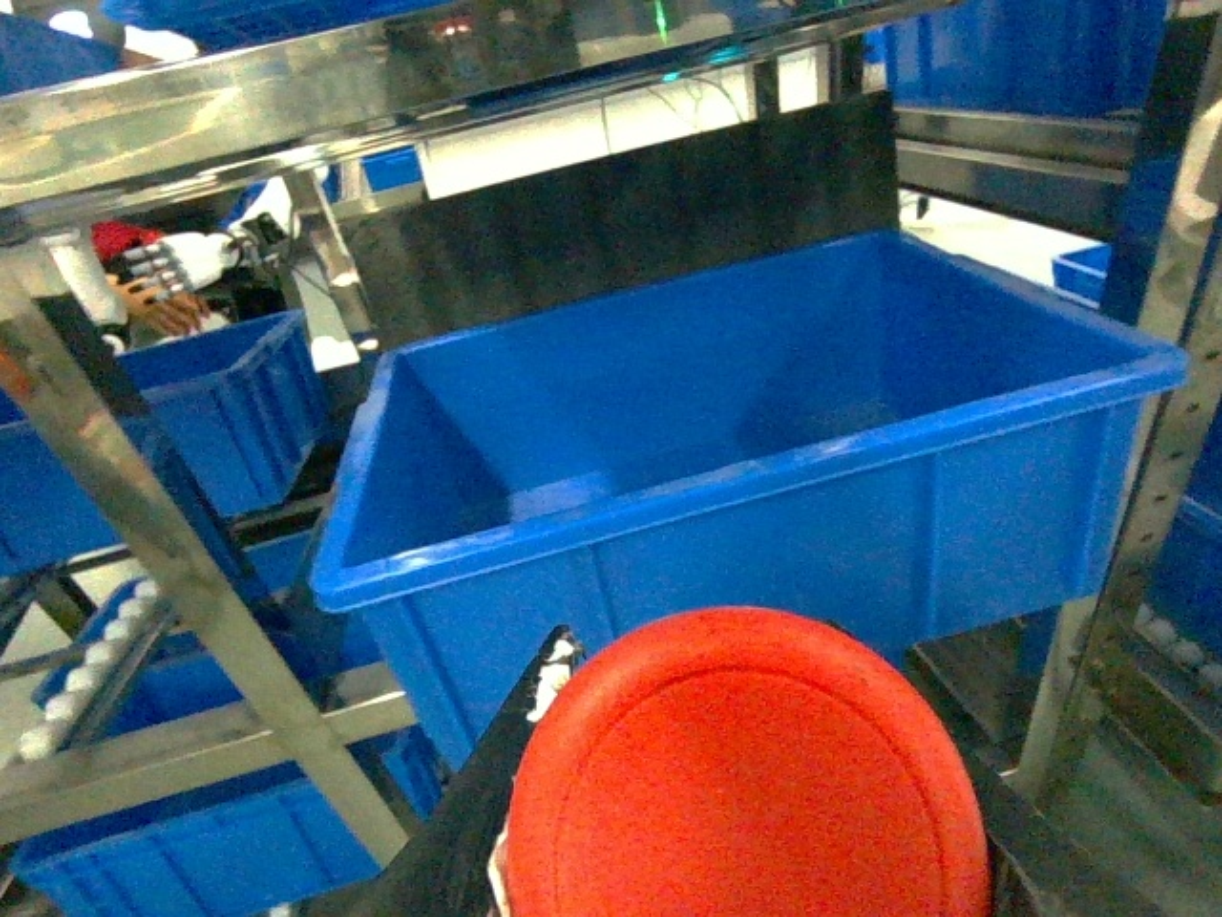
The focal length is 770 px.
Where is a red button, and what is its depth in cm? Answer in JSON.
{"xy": [743, 772], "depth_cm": 6.4}
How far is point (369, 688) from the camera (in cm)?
56.6
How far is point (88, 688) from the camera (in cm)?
65.8
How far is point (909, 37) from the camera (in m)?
1.054
